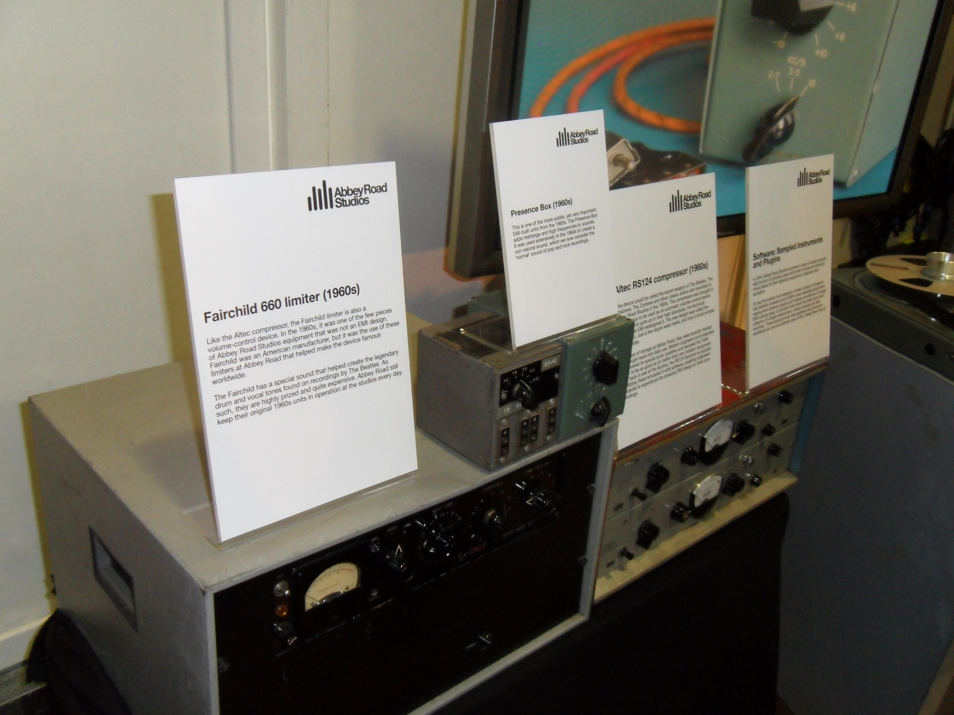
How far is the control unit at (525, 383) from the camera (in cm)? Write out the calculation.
Endpoints: (417, 386), (627, 386)
Actual span ≈ 22.7 cm
Span in pixels = 627 - 417 = 210 px
Focal length ≈ 940 px
Distance from the camera = focal length · actual span / span in pixels = 940 · 22.7 / 210 = 101.6 cm
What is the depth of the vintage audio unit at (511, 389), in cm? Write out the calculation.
Endpoints: (416, 386), (627, 386)
Actual span ≈ 22.8 cm
Span in pixels = 627 - 416 = 211 px
Distance from the camera = focal length · actual span / span in pixels = 940 · 22.8 / 211 = 101.6 cm
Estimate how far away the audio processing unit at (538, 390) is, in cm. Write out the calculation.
Endpoints: (416, 387), (627, 387)
Actual span ≈ 22.8 cm
Span in pixels = 627 - 416 = 211 px
Distance from the camera = focal length · actual span / span in pixels = 940 · 22.8 / 211 = 101.6 cm
